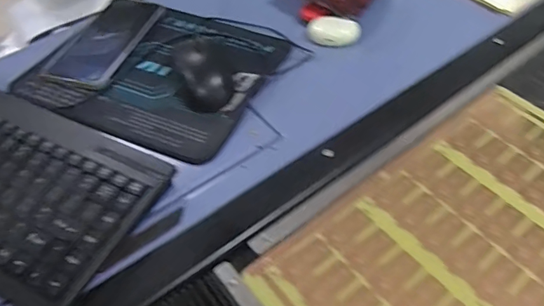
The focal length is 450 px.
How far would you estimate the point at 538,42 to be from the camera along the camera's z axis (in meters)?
0.52

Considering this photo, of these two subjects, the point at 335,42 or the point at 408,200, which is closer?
the point at 408,200

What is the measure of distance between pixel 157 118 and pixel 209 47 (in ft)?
0.32

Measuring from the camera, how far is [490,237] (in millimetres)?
362

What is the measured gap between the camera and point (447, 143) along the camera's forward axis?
426 millimetres

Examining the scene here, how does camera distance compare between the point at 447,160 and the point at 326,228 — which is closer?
the point at 326,228

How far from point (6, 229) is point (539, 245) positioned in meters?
0.42

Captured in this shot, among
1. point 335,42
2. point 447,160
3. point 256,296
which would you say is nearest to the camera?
point 256,296

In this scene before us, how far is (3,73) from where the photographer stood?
50.6 cm

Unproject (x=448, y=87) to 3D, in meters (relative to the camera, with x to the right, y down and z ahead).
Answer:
(0.191, -0.070, 0.478)

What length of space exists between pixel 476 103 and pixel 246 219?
26.8 cm

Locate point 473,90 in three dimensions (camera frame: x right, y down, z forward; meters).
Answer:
(0.215, -0.067, 0.473)

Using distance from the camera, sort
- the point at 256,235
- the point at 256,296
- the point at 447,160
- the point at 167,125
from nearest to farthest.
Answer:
the point at 256,296
the point at 256,235
the point at 447,160
the point at 167,125

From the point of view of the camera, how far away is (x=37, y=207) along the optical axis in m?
0.37

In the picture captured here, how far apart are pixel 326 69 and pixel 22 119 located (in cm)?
31.1

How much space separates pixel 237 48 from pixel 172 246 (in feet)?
0.79

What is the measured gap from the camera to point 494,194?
38.7 cm

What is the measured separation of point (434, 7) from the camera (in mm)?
576

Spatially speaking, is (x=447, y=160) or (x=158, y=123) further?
(x=158, y=123)

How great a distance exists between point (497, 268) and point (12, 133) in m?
0.43

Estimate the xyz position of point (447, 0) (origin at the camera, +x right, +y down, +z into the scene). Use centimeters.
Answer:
(23.0, -20.1, 58.2)

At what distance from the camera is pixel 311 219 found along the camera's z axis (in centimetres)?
38.0

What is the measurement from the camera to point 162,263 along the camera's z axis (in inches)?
14.11
